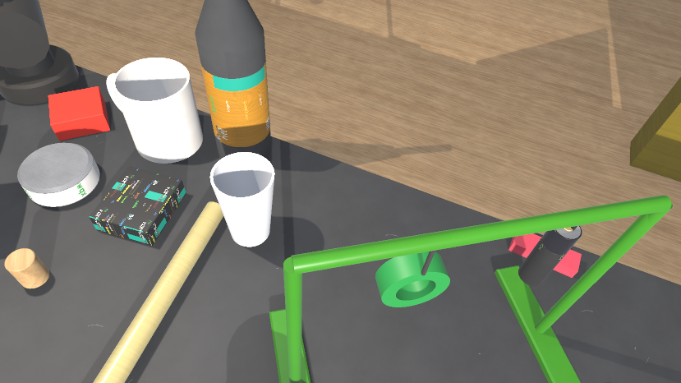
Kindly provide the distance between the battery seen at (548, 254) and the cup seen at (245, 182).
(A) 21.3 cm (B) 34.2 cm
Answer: (B) 34.2 cm
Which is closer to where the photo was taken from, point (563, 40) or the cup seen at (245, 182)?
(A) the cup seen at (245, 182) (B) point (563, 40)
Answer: (A) the cup seen at (245, 182)
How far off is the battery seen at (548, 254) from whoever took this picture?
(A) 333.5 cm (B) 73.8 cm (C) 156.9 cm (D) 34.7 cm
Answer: (D) 34.7 cm
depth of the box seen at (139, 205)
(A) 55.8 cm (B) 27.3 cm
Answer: (A) 55.8 cm
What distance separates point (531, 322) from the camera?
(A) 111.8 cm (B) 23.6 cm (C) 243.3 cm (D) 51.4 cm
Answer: (D) 51.4 cm
